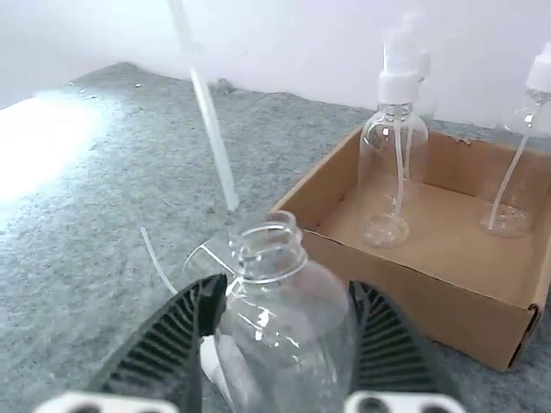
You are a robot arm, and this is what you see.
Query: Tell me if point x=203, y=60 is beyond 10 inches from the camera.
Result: yes
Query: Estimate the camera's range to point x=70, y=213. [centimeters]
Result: 36.1 centimeters or so.
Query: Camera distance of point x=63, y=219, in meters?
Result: About 0.356 meters from the camera.
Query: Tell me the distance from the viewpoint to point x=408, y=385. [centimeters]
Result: 8.0 centimeters or so.
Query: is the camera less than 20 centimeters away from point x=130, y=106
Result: no
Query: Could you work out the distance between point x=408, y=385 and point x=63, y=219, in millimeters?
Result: Around 352 millimeters, point to point.
